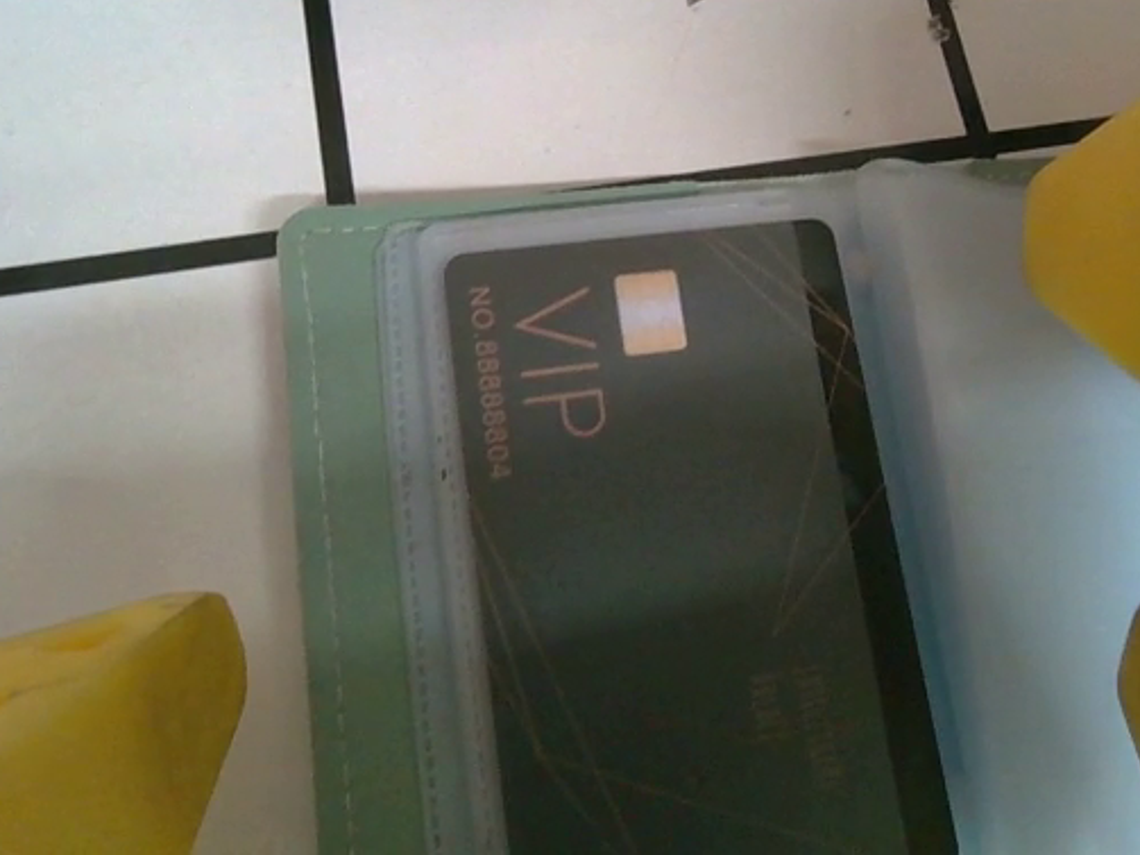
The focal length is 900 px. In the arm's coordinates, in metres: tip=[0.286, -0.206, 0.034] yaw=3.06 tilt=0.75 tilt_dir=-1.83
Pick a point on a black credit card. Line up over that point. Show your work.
Black credit card: at (705, 661)
Spot straight below the gripper: (658, 632)
Gap right in the image ~ 0.006 m
Gap up in the image ~ -0.003 m
Image right, in the arm's axes = (cos(yaw), sin(yaw)) = (cos(3.06), sin(3.06)) = (-0.997, 0.082)
Image up, in the arm's axes = (-sin(yaw), cos(yaw)) = (-0.082, -0.997)
Move = gap right * image right + gap up * image up = 0.006 * (-0.997, 0.082) + (-0.003) * (-0.082, -0.997) = (-0.006, 0.003) m
Target = tip + move = (0.286, -0.206) + (-0.006, 0.003) = (0.280, -0.203) m
Length of the move = sqrt((-0.006)**2 + 0.003**2) = 0.007 m
Lined up to begin with (within 0.02 m)? 0.007 < 0.02, so yes
